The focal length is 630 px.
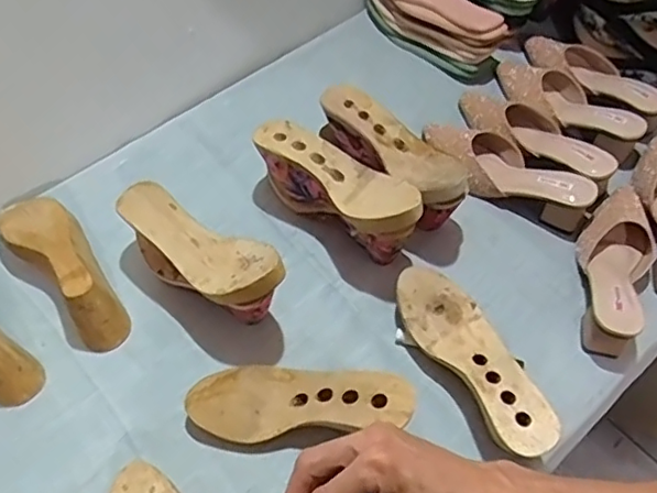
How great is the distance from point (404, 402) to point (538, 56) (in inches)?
27.32

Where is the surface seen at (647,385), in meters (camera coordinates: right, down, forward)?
(0.779, 0.340, 1.532)

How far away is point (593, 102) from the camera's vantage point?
3.131 ft

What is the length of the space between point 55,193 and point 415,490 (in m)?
0.672

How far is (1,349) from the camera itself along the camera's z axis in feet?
2.235

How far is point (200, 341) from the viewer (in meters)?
0.765

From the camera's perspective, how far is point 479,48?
980 millimetres

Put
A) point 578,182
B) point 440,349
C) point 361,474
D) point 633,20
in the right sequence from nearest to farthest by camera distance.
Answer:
point 361,474
point 440,349
point 578,182
point 633,20

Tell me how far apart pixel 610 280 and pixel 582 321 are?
6.0cm

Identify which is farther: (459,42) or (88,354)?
(459,42)

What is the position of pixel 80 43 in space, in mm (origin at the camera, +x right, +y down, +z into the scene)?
(-374, -307, 948)

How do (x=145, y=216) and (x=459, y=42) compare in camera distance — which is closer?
(x=145, y=216)

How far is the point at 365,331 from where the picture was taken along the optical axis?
770 millimetres

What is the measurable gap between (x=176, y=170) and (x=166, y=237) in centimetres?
22.5

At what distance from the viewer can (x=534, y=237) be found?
0.852m

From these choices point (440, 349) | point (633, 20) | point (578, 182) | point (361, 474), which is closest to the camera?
point (361, 474)

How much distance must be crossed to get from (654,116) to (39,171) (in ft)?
3.118

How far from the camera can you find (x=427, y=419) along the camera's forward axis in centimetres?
71.9

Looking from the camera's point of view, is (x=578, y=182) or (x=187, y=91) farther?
(x=187, y=91)

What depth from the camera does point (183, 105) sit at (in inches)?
39.81

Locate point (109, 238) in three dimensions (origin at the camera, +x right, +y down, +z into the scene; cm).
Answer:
(-29.3, -1.1, 83.9)

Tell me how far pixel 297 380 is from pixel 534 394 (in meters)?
0.251

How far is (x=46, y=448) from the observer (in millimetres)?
689
